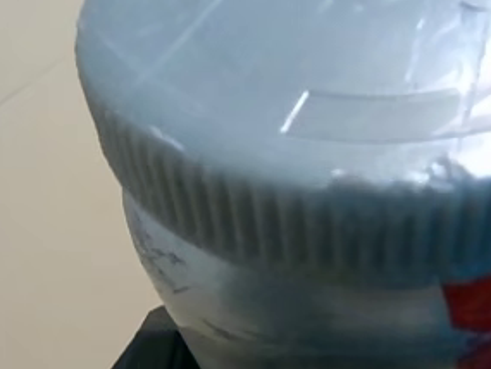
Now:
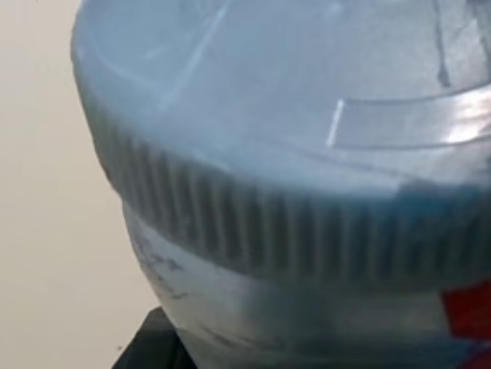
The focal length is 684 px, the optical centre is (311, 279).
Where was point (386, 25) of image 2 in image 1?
moved
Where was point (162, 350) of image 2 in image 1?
on the gripper
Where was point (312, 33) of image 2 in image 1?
moved
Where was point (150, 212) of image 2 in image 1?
on the gripper
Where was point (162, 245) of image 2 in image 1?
on the gripper
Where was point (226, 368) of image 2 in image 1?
on the gripper
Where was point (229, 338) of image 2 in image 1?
on the gripper
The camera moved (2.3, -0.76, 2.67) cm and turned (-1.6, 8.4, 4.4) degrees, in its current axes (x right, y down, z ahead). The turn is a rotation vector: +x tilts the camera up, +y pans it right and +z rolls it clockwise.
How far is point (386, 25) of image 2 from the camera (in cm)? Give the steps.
Match in image 1: it moved, so can't triangulate
Depth ≈ 6.3 cm
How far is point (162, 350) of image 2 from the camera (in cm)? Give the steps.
Match in image 1: it moves with the camera, so can't triangulate
Depth ≈ 9.7 cm
